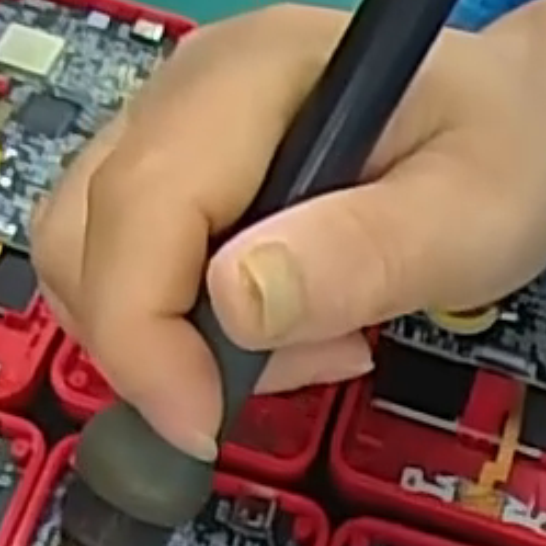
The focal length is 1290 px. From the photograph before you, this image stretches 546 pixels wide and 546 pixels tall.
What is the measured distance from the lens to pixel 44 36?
1.140 feet

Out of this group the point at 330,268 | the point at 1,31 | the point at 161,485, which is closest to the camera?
the point at 330,268

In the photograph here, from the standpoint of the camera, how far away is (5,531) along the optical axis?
0.27 m

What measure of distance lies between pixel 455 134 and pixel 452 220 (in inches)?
0.66

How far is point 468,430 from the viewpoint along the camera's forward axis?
29.4 cm

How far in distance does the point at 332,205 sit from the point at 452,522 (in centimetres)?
11.0

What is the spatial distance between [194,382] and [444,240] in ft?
0.14

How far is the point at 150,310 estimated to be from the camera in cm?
19.1

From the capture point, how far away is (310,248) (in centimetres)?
18.8

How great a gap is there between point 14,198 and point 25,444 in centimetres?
6.7

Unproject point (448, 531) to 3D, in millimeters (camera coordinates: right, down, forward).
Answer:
(38, 55, 276)

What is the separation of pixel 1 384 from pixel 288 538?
73 millimetres

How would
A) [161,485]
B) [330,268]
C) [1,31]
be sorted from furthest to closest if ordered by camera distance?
[1,31], [161,485], [330,268]

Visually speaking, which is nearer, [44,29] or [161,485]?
[161,485]

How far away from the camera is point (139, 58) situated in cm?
34.8

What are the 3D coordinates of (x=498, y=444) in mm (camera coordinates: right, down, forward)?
(52, 39, 294)

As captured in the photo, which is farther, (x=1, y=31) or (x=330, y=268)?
(x=1, y=31)

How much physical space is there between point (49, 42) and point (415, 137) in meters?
0.17

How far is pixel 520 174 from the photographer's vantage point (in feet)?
0.71

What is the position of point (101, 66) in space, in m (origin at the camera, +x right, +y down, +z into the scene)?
(-0.046, -0.055, 0.344)

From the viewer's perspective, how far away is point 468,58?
0.723ft

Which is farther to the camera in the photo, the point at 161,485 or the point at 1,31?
the point at 1,31

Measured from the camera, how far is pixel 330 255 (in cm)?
18.9
